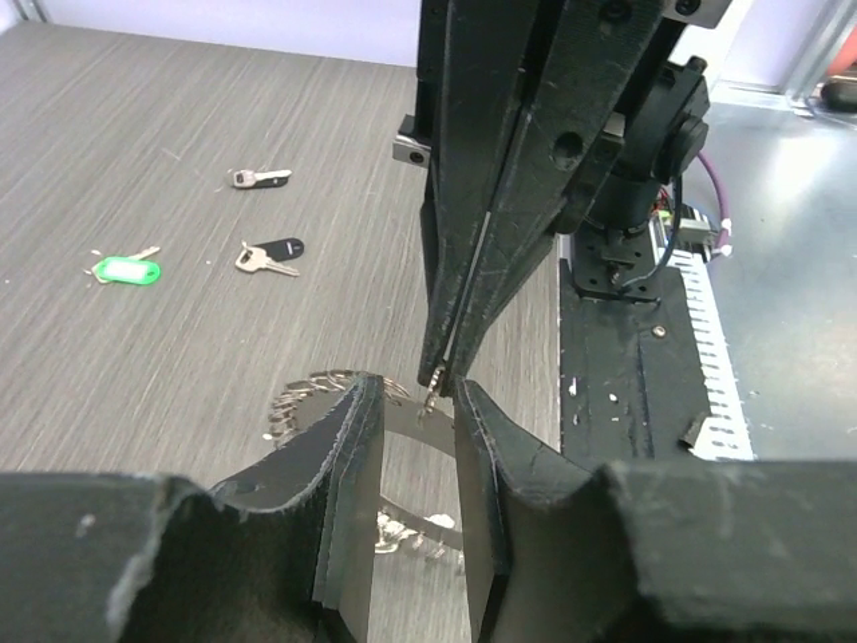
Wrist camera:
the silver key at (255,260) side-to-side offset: left: 0.137 meters
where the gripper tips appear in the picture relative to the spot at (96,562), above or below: above
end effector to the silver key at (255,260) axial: 0.234 meters
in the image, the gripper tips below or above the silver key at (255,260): below
